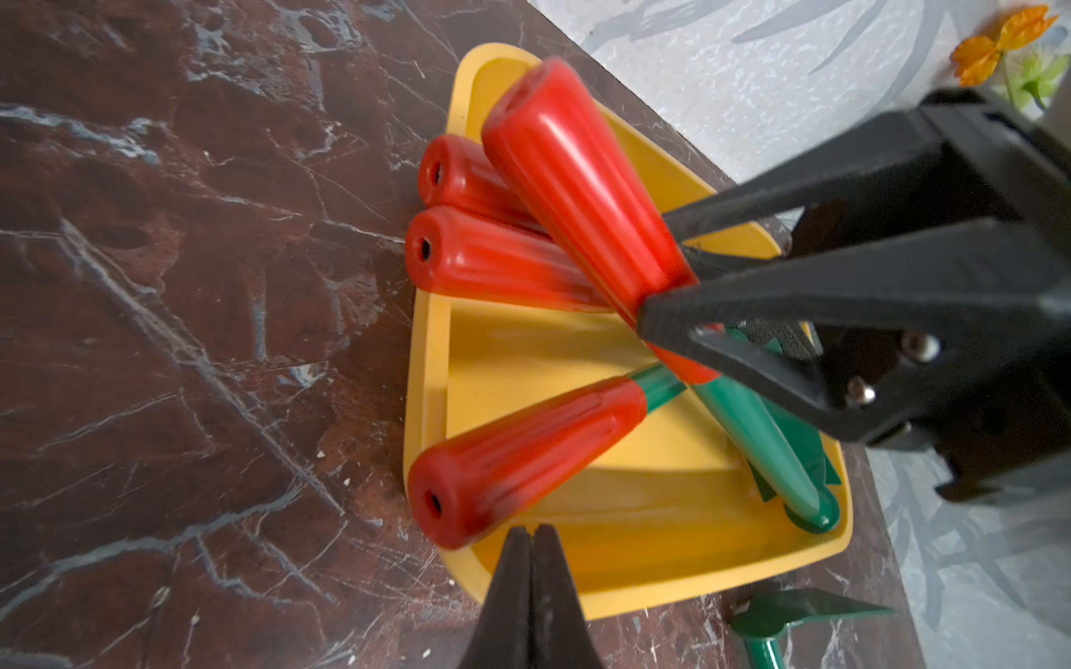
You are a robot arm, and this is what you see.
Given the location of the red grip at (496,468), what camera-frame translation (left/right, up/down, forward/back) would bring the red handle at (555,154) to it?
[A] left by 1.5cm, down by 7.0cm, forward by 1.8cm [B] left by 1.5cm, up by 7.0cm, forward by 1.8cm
A
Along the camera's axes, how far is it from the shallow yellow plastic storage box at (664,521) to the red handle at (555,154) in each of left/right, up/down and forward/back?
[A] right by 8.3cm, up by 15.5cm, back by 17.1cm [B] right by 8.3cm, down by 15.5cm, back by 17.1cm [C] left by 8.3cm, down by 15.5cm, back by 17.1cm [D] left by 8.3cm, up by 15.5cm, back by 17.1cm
D
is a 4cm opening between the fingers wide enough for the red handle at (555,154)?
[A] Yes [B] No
A
